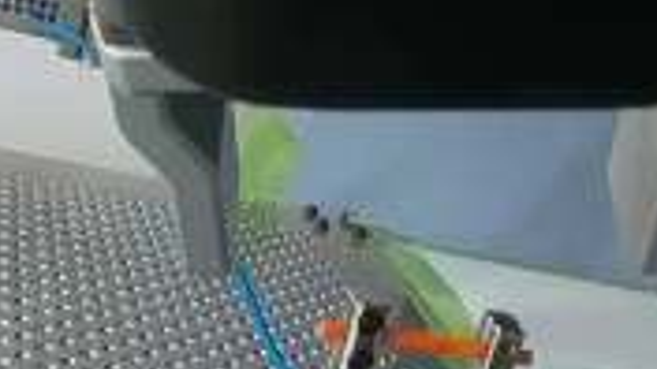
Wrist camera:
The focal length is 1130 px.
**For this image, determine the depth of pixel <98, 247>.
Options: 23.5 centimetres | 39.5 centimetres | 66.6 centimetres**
66.6 centimetres

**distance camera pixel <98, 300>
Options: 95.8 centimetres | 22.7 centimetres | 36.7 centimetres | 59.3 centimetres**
59.3 centimetres

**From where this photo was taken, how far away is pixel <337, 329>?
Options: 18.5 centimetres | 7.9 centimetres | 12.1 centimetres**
18.5 centimetres

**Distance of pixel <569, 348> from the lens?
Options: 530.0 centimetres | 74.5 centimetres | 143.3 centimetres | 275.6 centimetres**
74.5 centimetres

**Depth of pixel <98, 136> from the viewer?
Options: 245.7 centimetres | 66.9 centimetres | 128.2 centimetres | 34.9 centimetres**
128.2 centimetres

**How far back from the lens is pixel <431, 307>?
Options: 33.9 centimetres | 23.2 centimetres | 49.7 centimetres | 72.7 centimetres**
72.7 centimetres

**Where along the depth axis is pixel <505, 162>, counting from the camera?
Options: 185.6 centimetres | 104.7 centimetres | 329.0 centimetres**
104.7 centimetres

